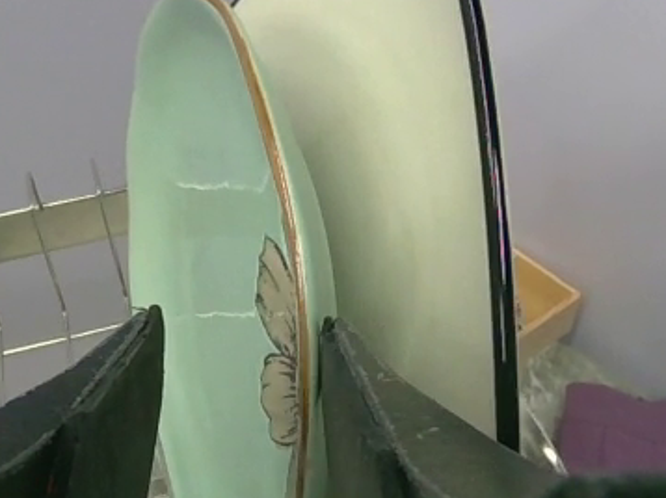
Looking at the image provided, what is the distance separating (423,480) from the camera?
2.72 inches

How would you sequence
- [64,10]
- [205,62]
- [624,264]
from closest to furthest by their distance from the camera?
[205,62], [64,10], [624,264]

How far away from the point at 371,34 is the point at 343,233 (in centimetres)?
5.3

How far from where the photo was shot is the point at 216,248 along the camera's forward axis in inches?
10.25

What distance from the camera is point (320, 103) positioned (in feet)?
0.68

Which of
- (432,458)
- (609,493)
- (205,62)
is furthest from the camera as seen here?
(205,62)

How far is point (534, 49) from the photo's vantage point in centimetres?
66.6

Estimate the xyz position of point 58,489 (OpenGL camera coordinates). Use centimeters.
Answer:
(-3.0, -2.6, -7.7)

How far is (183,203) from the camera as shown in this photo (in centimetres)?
27.9

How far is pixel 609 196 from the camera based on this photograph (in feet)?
2.23

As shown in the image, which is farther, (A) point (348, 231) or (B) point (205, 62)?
(B) point (205, 62)

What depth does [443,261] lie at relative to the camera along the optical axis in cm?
16.1

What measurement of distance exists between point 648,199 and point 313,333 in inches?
22.59

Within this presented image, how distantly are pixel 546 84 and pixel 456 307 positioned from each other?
568mm

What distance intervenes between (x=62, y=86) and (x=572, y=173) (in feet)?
1.52

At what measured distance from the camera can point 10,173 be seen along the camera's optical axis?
48.3cm

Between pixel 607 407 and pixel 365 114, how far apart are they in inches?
21.70

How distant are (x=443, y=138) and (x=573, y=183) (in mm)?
581

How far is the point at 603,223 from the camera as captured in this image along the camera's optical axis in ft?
2.30

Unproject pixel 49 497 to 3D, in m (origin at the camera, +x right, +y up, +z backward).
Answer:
(-0.029, -0.026, -0.073)

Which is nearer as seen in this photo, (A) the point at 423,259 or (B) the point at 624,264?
(A) the point at 423,259

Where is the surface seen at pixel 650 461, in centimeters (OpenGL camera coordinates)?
(26.0, -17.5, -62.0)

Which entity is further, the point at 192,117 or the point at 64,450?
the point at 192,117
